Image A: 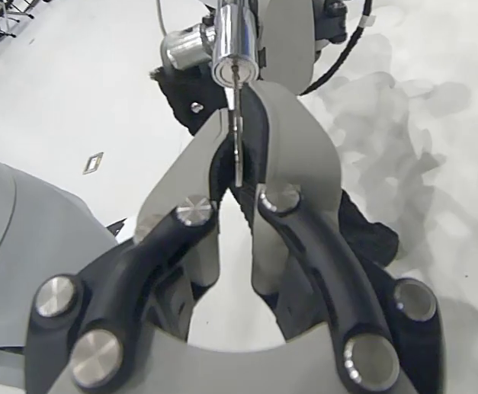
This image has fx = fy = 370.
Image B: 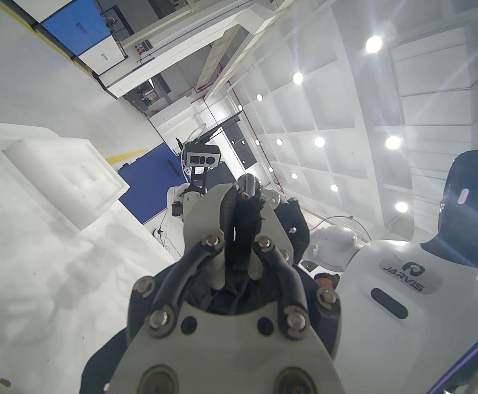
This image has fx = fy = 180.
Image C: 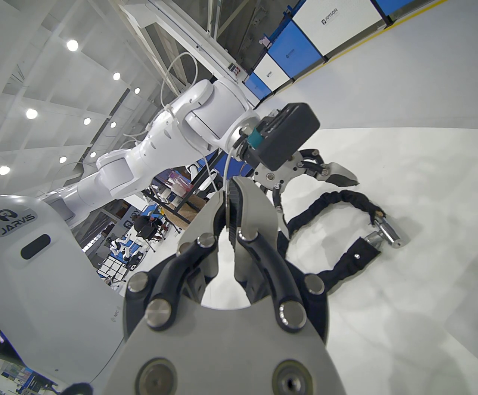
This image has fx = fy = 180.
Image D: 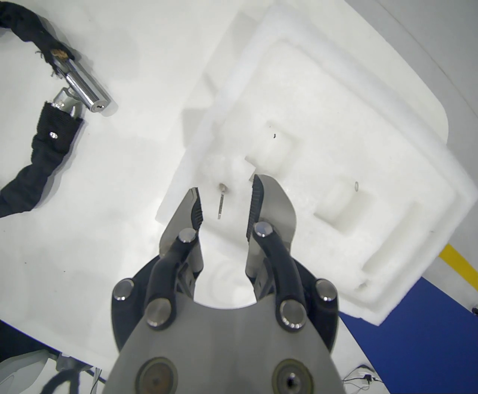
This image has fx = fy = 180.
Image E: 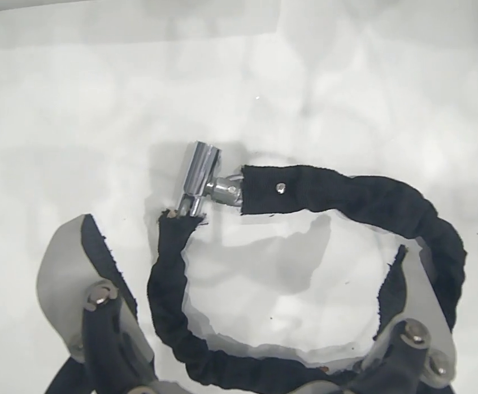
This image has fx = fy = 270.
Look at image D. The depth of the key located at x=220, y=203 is 166 mm.
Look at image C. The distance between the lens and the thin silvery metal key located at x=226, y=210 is 113 mm.
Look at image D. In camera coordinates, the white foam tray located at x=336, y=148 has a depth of 161 mm.
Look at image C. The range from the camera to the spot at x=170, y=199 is 1339 mm.
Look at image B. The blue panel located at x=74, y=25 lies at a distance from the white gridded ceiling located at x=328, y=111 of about 5306 mm.
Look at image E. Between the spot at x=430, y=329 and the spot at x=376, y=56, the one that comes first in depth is the spot at x=430, y=329.
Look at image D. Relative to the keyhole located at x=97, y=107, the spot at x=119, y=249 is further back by 51 mm.
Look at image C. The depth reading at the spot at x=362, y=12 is 2408 mm.
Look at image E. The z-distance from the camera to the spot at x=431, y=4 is 184 mm.
